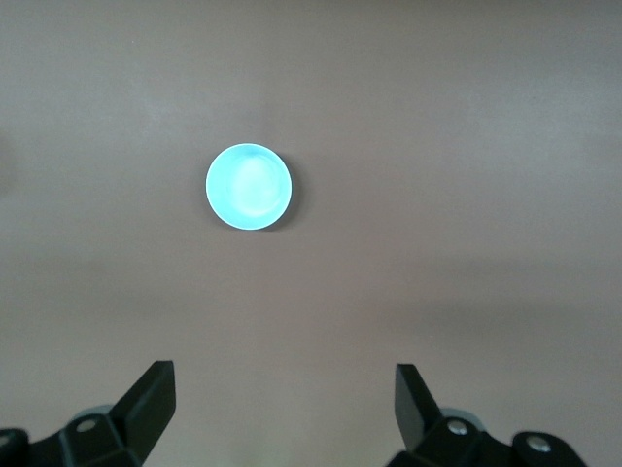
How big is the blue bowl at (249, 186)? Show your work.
Actual size ≈ 12.4 cm
Edges: (248, 143), (248, 230)
Size in pixels = 230 - 143 = 87 px
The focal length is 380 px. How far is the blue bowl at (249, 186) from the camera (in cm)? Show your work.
Distance = focal length · actual size / size in pixels = 380 · 12.4 / 87 = 54.2 cm
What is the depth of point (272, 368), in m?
0.614
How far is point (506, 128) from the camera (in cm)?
54.1
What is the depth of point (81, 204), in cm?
58.1
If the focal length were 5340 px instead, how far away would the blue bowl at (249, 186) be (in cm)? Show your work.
Distance = focal length · actual size / size in pixels = 5340 · 12.4 / 87 = 761.1 cm
